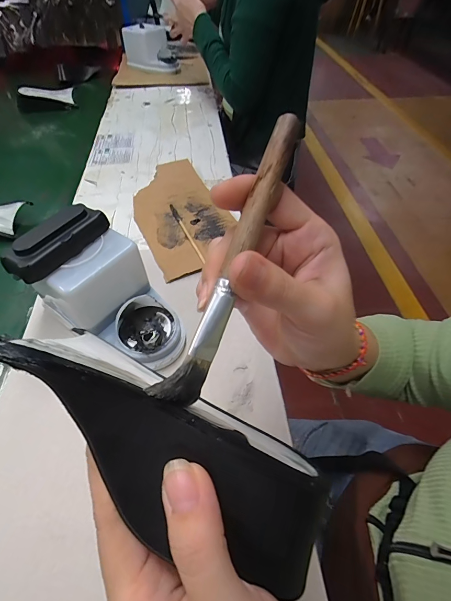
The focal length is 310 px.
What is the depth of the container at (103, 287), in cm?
34.1
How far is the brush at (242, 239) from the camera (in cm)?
14.2
